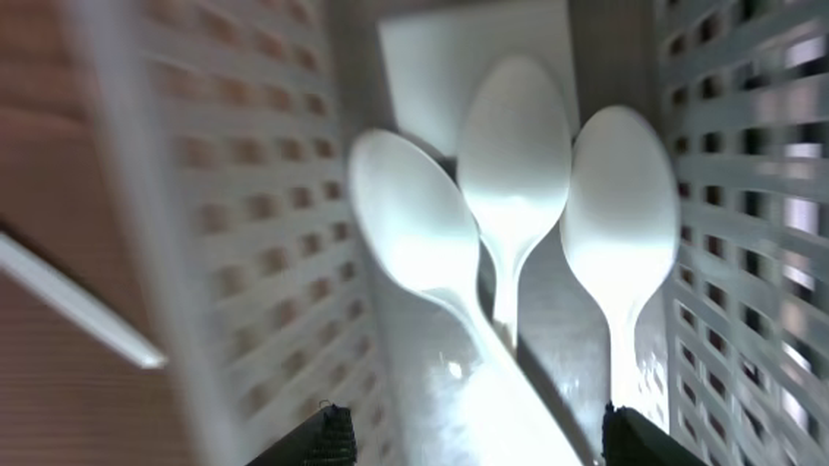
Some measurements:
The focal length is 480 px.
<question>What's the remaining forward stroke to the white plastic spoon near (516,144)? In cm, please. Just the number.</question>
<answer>7.8</answer>
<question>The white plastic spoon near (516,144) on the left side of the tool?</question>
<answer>No.</answer>
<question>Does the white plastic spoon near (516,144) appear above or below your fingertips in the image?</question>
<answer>Above.</answer>
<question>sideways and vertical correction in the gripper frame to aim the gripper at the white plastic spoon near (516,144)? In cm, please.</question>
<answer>right by 1.4, up by 4.1</answer>
